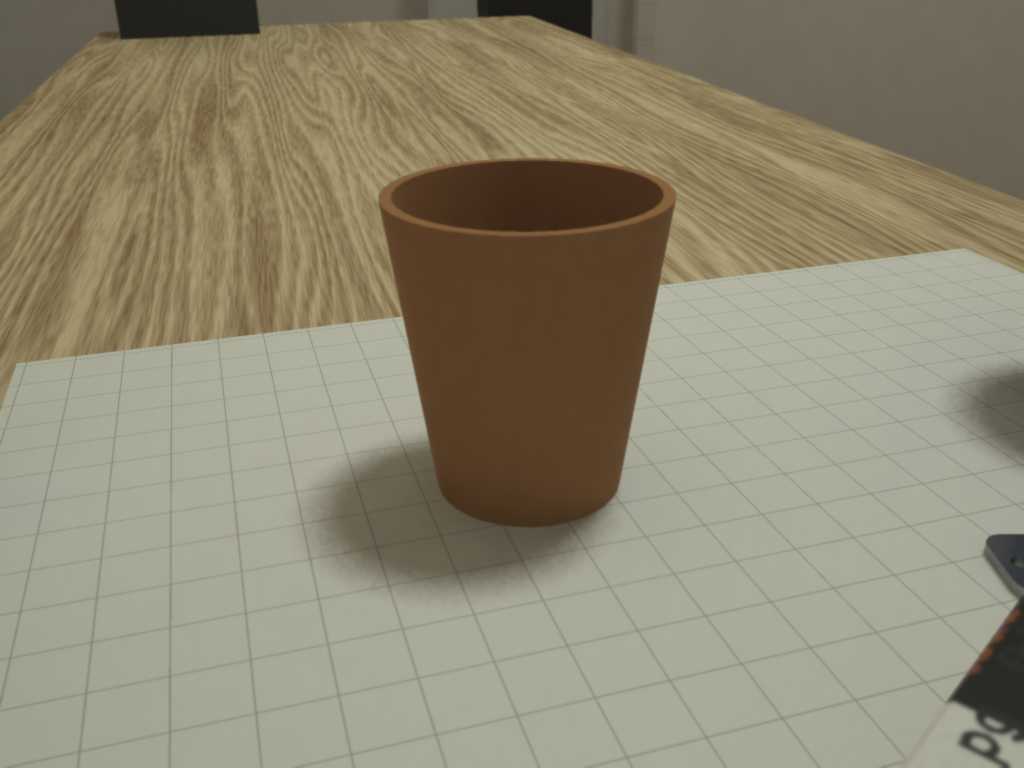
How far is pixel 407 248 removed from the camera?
22.9 centimetres

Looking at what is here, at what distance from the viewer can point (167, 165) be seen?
628 mm

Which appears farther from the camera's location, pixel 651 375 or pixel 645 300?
pixel 651 375

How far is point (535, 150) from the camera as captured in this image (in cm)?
65.3

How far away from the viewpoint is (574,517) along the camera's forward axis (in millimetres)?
259

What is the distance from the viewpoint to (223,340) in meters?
0.371

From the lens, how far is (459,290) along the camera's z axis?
22.4 cm

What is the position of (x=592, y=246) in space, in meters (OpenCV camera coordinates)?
(0.017, -0.030, 0.217)

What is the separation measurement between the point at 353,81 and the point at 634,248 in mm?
758

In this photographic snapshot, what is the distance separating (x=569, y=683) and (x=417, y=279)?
0.313 ft

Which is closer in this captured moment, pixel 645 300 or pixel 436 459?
pixel 645 300

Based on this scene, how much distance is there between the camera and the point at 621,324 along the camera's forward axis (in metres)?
0.234

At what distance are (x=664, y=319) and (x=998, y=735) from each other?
0.278 m

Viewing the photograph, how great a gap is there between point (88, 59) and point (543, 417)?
1022 mm

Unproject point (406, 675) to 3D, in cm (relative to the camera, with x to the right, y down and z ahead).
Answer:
(-2.2, 6.1, 20.9)

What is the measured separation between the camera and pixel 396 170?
0.609m

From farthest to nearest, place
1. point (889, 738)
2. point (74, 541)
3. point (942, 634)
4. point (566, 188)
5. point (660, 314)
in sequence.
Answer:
point (660, 314)
point (566, 188)
point (74, 541)
point (942, 634)
point (889, 738)
